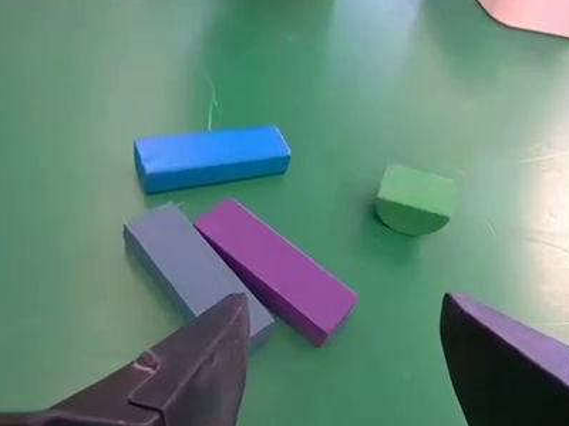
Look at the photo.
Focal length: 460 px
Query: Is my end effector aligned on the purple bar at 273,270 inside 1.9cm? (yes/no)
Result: no
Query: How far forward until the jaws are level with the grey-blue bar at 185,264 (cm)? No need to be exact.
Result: 8cm
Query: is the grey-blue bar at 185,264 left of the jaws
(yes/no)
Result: yes
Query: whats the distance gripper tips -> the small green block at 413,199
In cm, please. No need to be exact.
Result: 14cm
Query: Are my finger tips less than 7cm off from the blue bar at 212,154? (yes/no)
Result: no
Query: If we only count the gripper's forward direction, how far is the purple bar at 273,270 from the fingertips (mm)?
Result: 83mm
